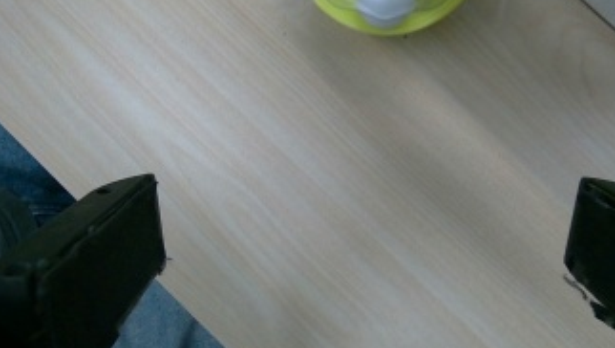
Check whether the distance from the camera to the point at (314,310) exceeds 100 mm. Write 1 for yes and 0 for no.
1
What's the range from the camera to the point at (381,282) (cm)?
22.9 cm.
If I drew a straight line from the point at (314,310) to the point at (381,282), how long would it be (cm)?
4.1 cm.
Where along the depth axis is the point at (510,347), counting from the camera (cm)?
22.1 cm.
